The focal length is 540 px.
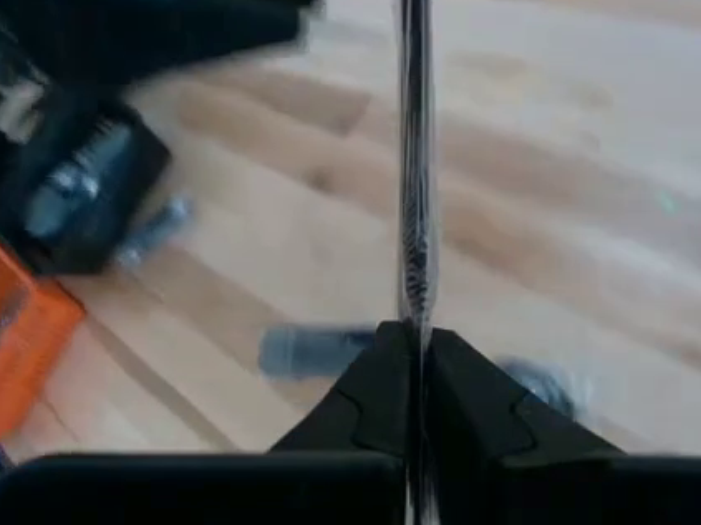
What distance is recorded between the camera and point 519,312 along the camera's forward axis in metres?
0.30

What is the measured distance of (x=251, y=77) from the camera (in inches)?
17.87

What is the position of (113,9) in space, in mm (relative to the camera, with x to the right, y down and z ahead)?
(-69, -74, 156)

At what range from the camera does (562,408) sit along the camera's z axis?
0.902 ft

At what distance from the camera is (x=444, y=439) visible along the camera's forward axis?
0.259 feet

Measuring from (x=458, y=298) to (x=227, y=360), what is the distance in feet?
0.57

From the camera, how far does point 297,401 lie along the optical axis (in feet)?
1.15

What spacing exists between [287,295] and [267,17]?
0.24 m

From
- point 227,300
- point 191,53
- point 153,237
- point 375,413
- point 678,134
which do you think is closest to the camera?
point 375,413

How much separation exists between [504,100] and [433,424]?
29.6cm

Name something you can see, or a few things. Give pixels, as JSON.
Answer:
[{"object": "black stick", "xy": [413, 307]}]

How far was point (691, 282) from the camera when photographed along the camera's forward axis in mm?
264

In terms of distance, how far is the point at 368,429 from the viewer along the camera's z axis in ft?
0.21

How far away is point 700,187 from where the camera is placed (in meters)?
0.27

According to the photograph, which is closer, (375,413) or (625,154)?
(375,413)

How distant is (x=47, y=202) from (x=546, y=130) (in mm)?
412

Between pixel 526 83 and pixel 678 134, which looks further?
pixel 526 83

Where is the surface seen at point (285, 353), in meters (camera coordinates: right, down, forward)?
(-0.043, 0.061, 0.363)
